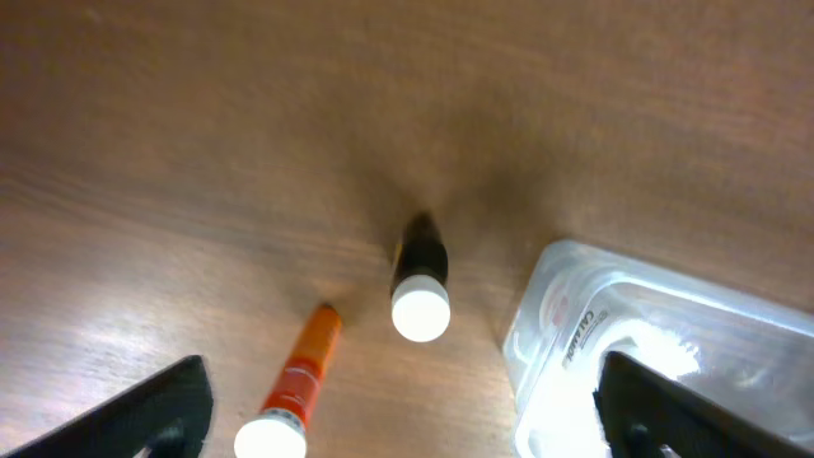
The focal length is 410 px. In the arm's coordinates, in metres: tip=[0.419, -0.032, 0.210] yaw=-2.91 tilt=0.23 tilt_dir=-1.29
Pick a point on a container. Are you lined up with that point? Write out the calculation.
Container: at (719, 339)
Going straight down, the gripper lands at: (410, 207)
Offset right in the picture ≈ 0.252 m
Offset up in the picture ≈ -0.105 m
Picture right, in the arm's axes = (cos(yaw), sin(yaw)) = (cos(-2.91), sin(-2.91)) = (-0.973, -0.230)
Picture up, in the arm's axes = (-sin(yaw), cos(yaw)) = (0.230, -0.973)
Move = offset right * picture right + offset up * picture up = 0.252 * (-0.973, -0.230) + (-0.105) * (0.230, -0.973) = (-0.269, 0.044) m
New position = tip + move = (0.419, -0.032) + (-0.269, 0.044) = (0.150, 0.012) m
Distance to move = sqrt((-0.269)^2 + 0.044^2) = 0.273 m
Lined up (within 0.02 m)? 0.273 >= 0.02, so no
